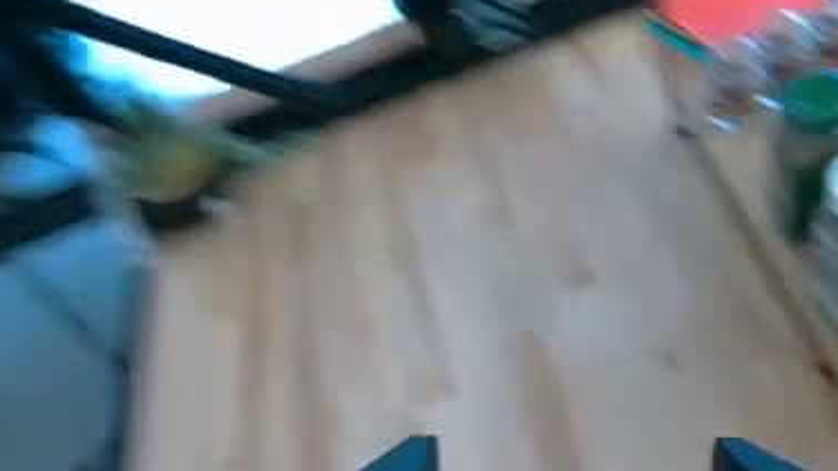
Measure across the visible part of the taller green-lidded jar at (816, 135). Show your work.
Physical span ≈ 10.3 cm
Edges: (801, 239), (827, 69)
Span in the image = √((827 - 801)² + (239 - 69)²) = 172 px
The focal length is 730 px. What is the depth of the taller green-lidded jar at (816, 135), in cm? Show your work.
Distance from the camera = focal length × physical span / span in the image = 730 × 10.3 / 172 = 43.7 cm
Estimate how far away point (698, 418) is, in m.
0.48
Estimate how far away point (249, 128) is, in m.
0.80
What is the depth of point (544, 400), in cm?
52.2
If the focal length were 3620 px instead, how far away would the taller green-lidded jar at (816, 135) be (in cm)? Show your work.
Distance from the camera = focal length × physical span / span in the image = 3620 × 10.3 / 172 = 216.8 cm
